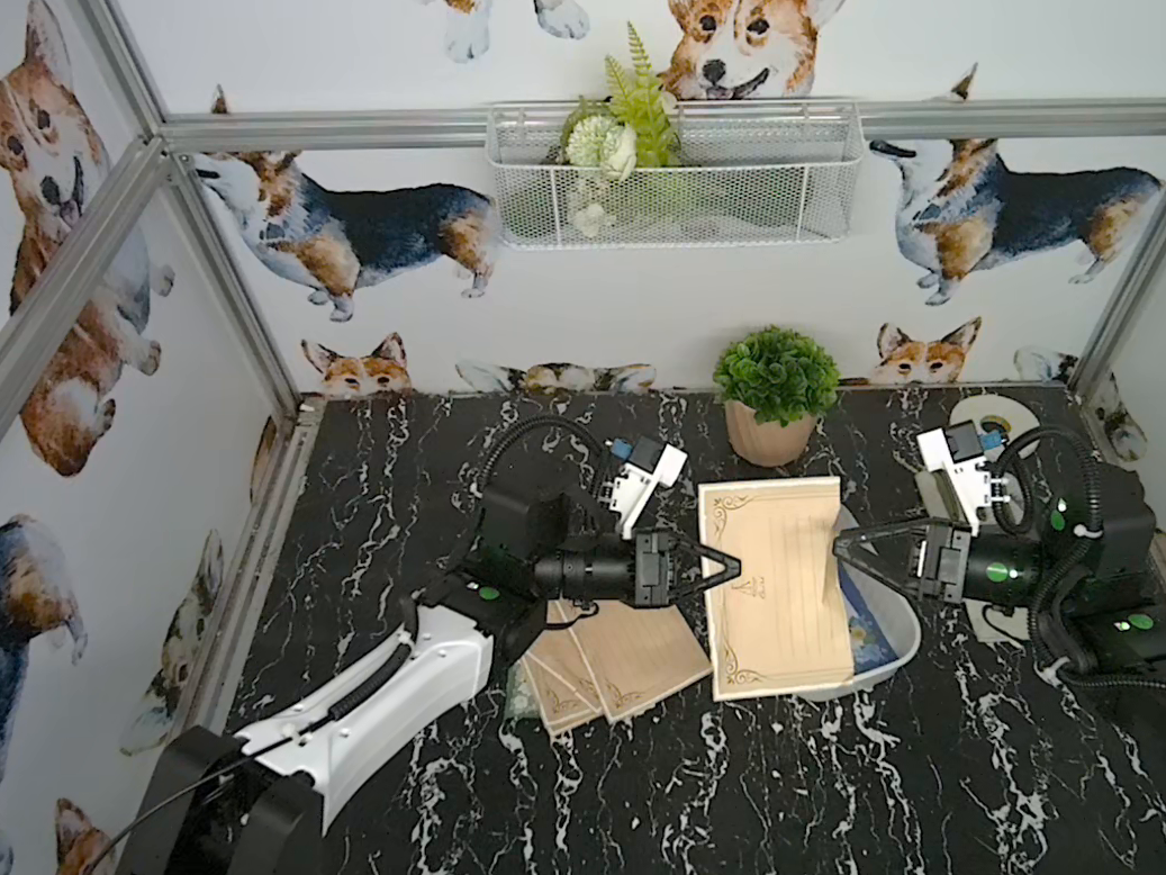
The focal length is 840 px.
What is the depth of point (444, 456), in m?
1.18
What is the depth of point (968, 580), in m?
0.66
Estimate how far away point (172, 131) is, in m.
0.93
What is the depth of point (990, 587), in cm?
65.8
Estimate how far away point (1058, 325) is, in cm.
119.8
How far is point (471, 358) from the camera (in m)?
1.23
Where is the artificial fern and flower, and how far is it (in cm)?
(604, 144), 83.7 cm
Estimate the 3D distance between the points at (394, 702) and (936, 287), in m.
0.92
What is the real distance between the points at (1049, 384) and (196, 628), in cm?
122.8
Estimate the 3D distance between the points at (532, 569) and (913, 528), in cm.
29.3
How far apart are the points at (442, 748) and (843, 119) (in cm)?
81.7
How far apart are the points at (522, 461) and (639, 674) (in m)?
0.37
